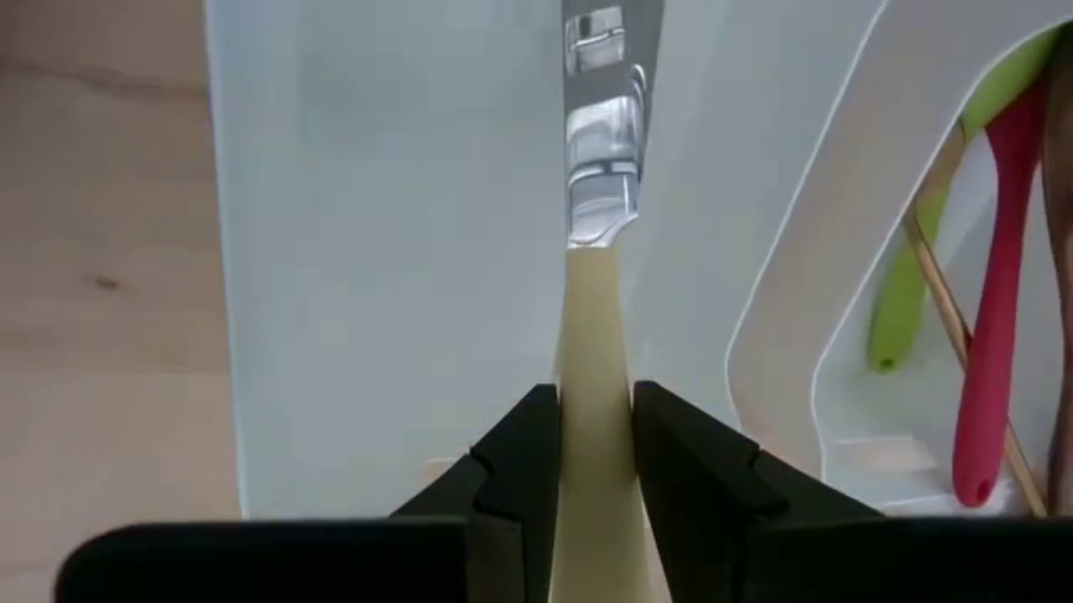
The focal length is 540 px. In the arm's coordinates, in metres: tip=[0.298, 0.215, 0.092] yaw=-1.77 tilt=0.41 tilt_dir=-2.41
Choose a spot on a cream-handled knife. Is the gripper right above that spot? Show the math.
Cream-handled knife: at (597, 319)
Going straight down, the gripper lands at: (478, 216)
Error right in the picture ~ 0.001 m
Error up in the picture ~ 0.019 m (as if seen from straight overhead; perspective puts the point's pixel below the landing spot)
Picture right, in the arm's axes = (cos(yaw), sin(yaw)) = (cos(-1.77), sin(-1.77)) = (-0.198, -0.980)
Picture up, in the arm's axes = (-sin(yaw), cos(yaw)) = (0.980, -0.198)
Move = error right * picture right + error up * picture up = 0.001 * (-0.198, -0.980) + 0.019 * (0.980, -0.198) = (0.018, -0.005) m
Target = tip + move = (0.298, 0.215) + (0.018, -0.005) = (0.316, 0.210) m
Distance to move = sqrt(0.018**2 + (-0.005)**2) = 0.019 m
Lined up (within 0.02 m)? 0.019 < 0.02, so yes
